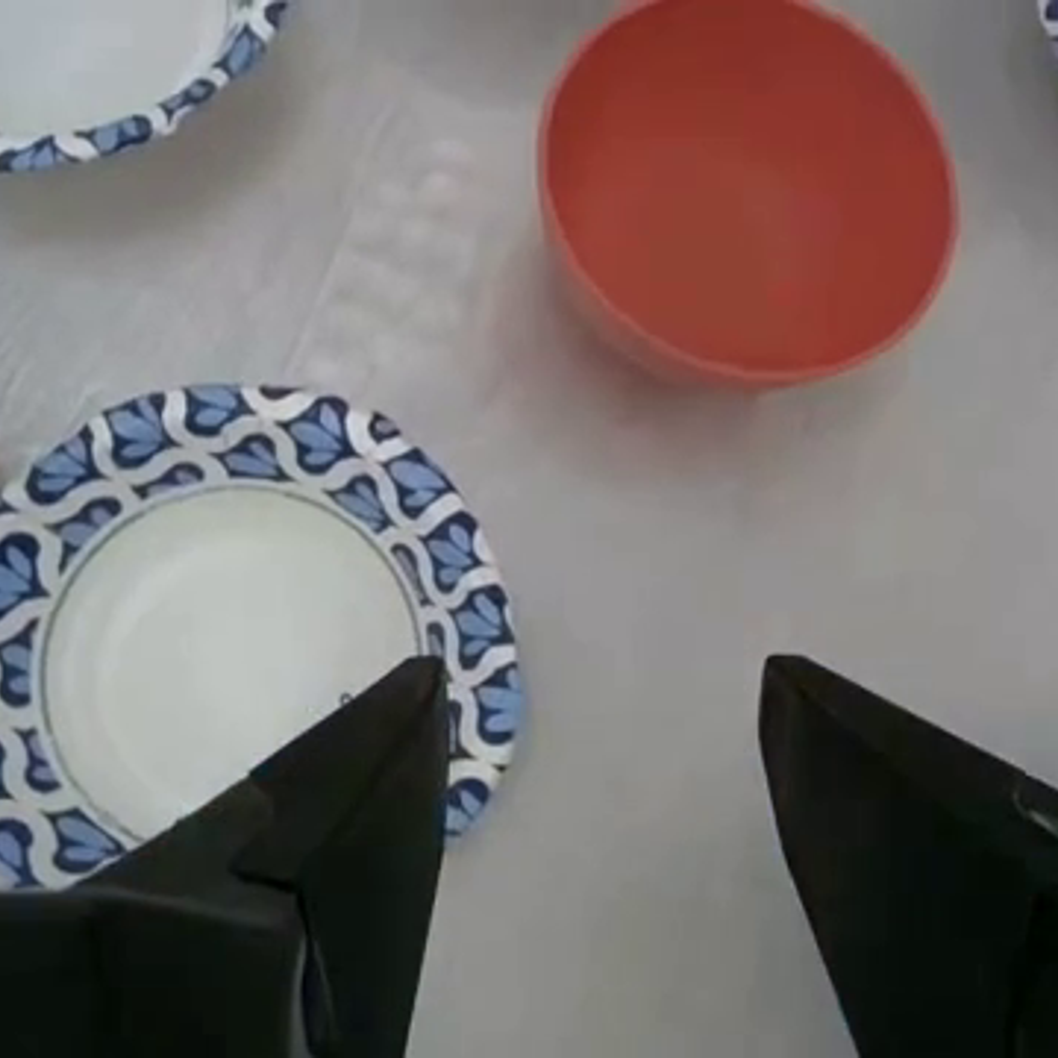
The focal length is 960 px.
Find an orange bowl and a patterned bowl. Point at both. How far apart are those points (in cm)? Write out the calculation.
Orange bowl: at (747, 166), depth ~ 39.3 cm
Patterned bowl: at (22, 83), depth ~ 37.7 cm
Offset in the image plane ~ 29.5 cm
Depth offset = 39.3 - 37.7 = 1.6 cm
Total distance = sqrt(offset in the image plane**2 + depth offset**2) = sqrt(29.5**2 + 1.6**2) = 29.5 cm
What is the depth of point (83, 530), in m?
0.338
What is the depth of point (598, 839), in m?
0.361
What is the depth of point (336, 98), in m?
0.401
